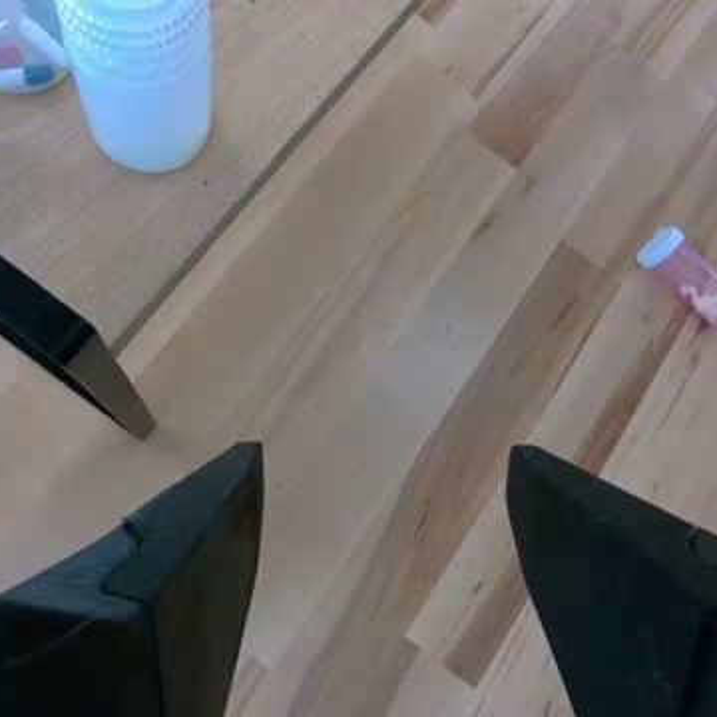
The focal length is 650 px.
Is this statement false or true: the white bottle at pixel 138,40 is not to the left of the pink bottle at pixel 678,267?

False

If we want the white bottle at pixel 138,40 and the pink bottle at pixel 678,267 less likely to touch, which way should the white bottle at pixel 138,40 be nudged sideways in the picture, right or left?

Left

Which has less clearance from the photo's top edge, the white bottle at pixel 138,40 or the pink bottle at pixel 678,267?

The white bottle

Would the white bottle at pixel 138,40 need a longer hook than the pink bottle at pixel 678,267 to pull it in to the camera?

No

